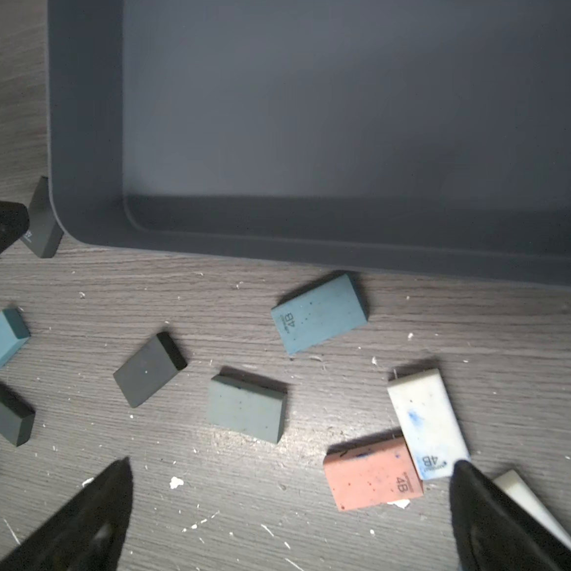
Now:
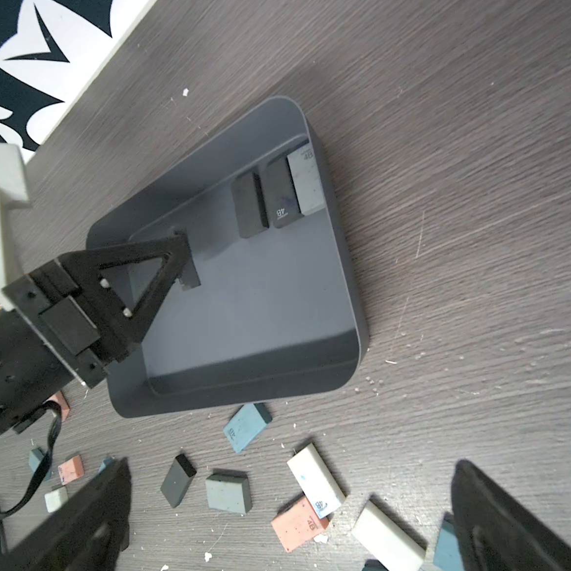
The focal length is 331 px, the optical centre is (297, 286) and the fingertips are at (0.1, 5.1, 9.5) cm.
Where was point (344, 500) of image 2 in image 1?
[471, 462]
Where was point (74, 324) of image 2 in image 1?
out of view
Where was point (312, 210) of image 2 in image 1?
out of view
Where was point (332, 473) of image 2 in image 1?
[458, 420]
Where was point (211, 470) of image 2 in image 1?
[218, 368]
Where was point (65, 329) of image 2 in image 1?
out of view
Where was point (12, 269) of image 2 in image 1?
out of view
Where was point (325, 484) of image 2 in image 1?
[451, 435]
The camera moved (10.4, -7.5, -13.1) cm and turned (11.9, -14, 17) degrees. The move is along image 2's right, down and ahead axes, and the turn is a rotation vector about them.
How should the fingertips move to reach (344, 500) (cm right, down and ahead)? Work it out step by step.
Same point in image 1: (471, 462)
Lens distortion: small
Corrected for the turn = (471, 462) rotated by (-11.9, 14, -17) degrees = (711, 517)
Disparity in x = 711 − 344 = 367 px
Pixels from centre = 711 − 297 = 414 px
Depth = (focal length × move right − pixels from centre × move ahead) / disparity = (331 × 10.4 − 414 × (-13.1)) / 367 = (3442.4 − (-5423.4)) / 367 = 8865.8 / 367 = 24.2 cm
Right of the camera ≈ 3.5 cm
Down from the camera ≈ 14.6 cm
Offset = (right, down, depth) − fingertips = (3.5, 14.6, 24.2) − (0.1, 5.1, 9.5) = (3.4, 9.5, 14.7) cm
Would closing now pinch that exact spot? no
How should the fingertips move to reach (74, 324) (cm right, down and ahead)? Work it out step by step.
Same point in image 1: out of view, so can't triangulate
Depth by eye ≈ 17.8 cm
Right of the camera = (x − centre x) × depth / focal length = (74 − 297) × 17.8 / 331 = -12.0 cm
Down from the camera = (y − centre y) × depth / focal length = (324 − 286) × 17.8 / 331 = 2.0 cm
Offset = (right, down, depth) − fingertips = (-12.0, 2.0, 17.8) − (0.1, 5.1, 9.5) = (-12.1, -3.1, 8.3) cm
Would closing now pinch that exact spot? no
